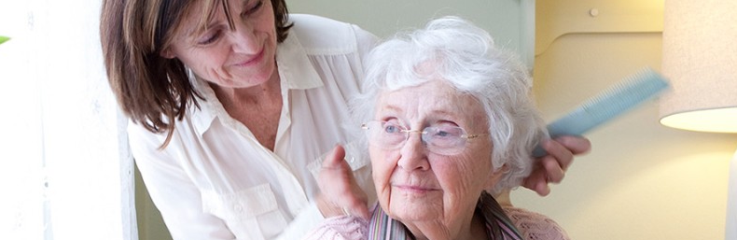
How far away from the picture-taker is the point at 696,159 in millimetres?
2408

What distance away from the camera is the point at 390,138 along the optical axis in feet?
4.67

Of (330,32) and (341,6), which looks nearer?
(330,32)

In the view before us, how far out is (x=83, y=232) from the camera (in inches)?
58.0

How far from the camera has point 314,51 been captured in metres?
1.73

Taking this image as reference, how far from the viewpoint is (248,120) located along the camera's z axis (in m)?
1.71

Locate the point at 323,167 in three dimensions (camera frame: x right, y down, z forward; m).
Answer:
(-0.07, 0.07, 1.53)

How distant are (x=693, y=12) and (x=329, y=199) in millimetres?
885

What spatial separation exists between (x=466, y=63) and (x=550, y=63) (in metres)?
0.92

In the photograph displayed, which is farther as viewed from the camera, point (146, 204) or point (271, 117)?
point (146, 204)

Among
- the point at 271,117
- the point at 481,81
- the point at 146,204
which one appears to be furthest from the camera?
the point at 146,204

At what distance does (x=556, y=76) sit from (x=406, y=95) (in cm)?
98

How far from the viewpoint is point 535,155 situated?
5.09 ft

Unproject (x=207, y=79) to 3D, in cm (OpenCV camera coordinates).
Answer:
(-25, -6, 157)

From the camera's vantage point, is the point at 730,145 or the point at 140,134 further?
the point at 730,145

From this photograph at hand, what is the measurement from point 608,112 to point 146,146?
2.42 feet

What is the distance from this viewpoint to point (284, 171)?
1676 mm

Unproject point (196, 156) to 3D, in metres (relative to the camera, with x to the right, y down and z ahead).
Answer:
(-0.29, 0.06, 1.67)

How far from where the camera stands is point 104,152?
5.09ft

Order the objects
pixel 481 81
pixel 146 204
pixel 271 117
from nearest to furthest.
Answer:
pixel 481 81
pixel 271 117
pixel 146 204

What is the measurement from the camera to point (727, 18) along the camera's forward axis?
77.4 inches

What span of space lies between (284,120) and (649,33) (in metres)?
1.07

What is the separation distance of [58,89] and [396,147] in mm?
485
